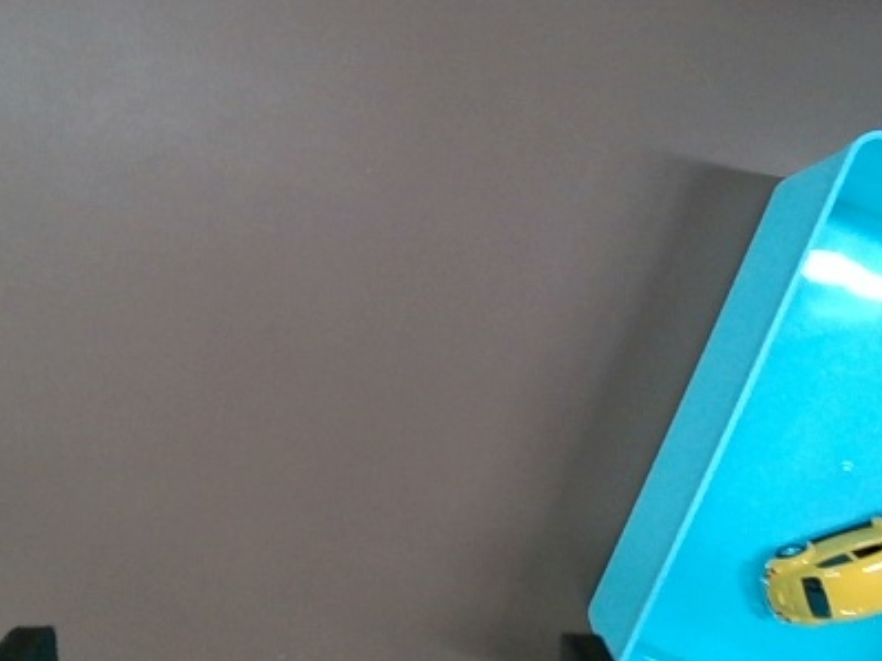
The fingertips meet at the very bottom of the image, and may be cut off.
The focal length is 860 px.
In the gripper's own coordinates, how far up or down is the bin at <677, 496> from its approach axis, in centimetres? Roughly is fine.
Down: 6cm.
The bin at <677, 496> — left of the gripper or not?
No.
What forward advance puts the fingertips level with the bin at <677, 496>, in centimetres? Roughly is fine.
29cm.
